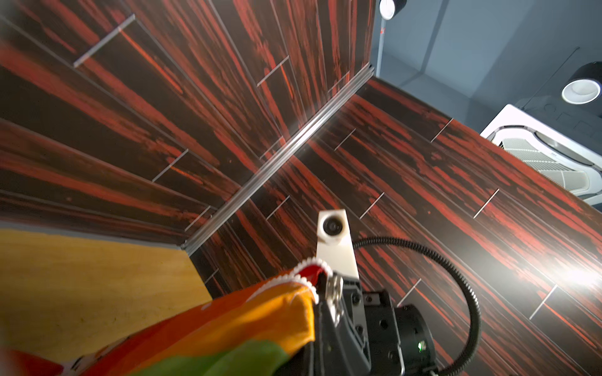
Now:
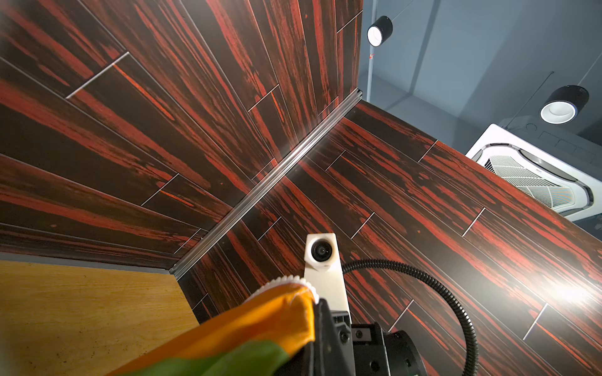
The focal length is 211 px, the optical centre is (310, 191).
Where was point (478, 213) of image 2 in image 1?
[491, 195]
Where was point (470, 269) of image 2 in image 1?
[480, 250]
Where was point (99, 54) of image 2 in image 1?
[105, 17]
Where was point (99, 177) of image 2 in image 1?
[110, 151]
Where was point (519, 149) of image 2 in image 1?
[535, 132]
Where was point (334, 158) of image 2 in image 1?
[343, 137]
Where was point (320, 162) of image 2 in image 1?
[330, 141]
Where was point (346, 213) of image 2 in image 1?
[355, 193]
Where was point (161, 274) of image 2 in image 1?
[173, 249]
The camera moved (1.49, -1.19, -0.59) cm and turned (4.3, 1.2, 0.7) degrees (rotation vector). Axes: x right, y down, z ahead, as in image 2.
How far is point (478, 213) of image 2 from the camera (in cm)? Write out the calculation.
In image 1: (491, 195)
Lens distortion: small
Corrected for the turn = (491, 195) rotated by (-4.3, -1.2, -0.7) degrees = (484, 209)
Parallax in x = 484 - 478 = 6 px, too small to triangulate
Depth: about 62.8 cm
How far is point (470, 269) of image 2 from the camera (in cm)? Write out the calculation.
In image 1: (480, 250)
Lens distortion: small
Corrected for the turn = (480, 250) rotated by (-4.3, -1.2, -0.7) degrees = (478, 264)
Parallax in x = 478 - 470 = 8 px, too small to triangulate
Depth: about 58.2 cm
